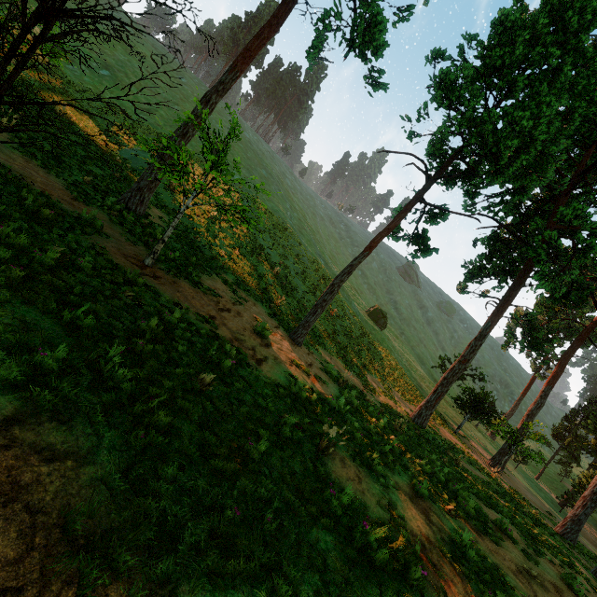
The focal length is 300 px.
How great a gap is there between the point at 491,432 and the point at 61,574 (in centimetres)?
6008

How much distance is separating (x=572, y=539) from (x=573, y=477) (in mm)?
61150

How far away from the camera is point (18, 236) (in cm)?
534

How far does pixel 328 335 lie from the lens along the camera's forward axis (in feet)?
77.0

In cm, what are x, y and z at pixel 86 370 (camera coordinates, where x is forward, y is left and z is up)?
(421, 299, -102)

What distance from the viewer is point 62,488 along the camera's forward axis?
2.88 m

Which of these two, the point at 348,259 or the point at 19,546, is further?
the point at 348,259

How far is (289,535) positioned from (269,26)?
689 inches

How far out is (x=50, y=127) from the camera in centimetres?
1540

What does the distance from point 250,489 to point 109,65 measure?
47228mm

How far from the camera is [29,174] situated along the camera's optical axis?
31.6ft

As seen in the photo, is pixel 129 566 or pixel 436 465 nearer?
pixel 129 566

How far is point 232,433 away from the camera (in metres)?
5.22

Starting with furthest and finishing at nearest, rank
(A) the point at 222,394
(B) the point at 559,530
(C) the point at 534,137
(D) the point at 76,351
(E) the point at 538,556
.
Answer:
(B) the point at 559,530
(C) the point at 534,137
(E) the point at 538,556
(A) the point at 222,394
(D) the point at 76,351

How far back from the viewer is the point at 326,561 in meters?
4.31

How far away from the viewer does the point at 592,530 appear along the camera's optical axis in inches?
1538

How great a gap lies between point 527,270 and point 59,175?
78.6 ft

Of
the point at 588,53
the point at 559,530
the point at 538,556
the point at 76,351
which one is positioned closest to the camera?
the point at 76,351

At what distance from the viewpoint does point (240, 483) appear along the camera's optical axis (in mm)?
4352

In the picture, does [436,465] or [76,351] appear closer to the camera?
[76,351]

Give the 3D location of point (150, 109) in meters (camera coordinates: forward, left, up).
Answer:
(34.91, 17.29, 22.09)

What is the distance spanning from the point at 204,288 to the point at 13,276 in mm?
7038

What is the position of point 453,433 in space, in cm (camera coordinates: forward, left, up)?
(2842, -1479, -1283)
